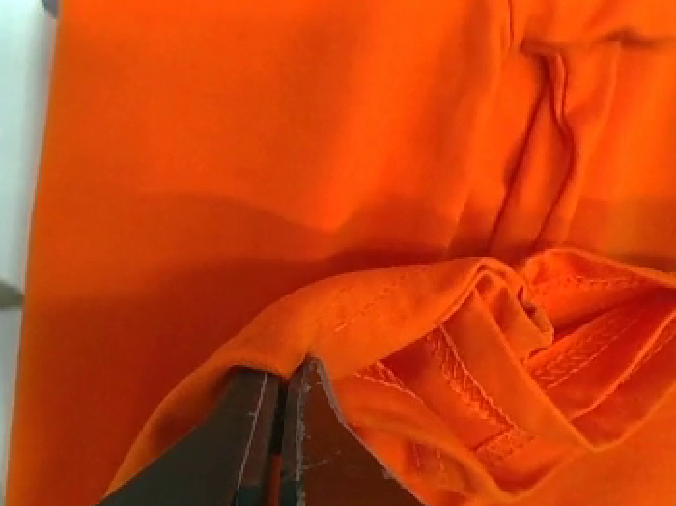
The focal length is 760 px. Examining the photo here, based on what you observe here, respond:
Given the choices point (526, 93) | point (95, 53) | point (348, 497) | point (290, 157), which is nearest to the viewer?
point (348, 497)

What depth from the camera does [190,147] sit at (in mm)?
162

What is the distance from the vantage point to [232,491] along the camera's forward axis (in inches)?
3.25

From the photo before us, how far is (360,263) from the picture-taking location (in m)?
0.185

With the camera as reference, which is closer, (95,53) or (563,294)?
(95,53)

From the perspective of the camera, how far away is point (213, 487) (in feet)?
0.276

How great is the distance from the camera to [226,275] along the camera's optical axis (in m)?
0.172

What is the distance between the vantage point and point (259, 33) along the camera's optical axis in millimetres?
162

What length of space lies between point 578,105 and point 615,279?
4.9 cm

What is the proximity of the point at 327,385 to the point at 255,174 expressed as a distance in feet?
0.201

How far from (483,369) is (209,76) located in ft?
0.301

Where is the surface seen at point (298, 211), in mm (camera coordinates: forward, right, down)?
(174, -9, -10)

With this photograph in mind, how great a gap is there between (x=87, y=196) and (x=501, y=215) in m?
0.111

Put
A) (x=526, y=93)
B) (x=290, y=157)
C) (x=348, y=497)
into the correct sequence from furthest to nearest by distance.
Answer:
(x=526, y=93) > (x=290, y=157) > (x=348, y=497)

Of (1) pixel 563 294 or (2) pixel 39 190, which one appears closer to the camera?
(2) pixel 39 190

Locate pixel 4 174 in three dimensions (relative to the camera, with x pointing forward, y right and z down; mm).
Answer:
(153, -68, -16)

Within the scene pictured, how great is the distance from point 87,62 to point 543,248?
0.129 metres

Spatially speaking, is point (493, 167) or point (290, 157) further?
point (493, 167)

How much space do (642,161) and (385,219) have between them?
0.292 feet

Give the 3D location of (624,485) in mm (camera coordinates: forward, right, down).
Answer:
(220, 83, 68)

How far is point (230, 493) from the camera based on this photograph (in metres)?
0.082

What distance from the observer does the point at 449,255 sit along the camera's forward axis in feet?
0.665

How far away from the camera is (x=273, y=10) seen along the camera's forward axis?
0.162 metres
